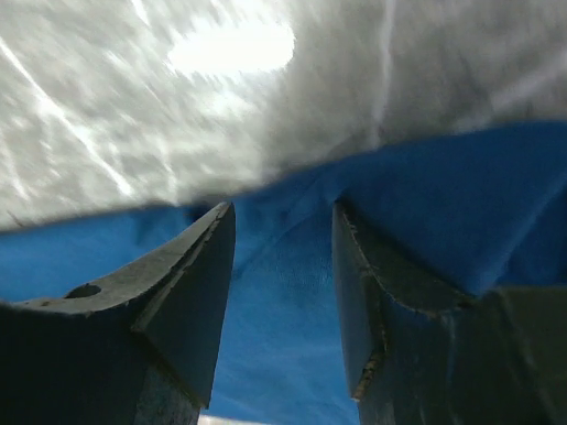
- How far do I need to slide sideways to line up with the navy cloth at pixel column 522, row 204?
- right 6.9 cm
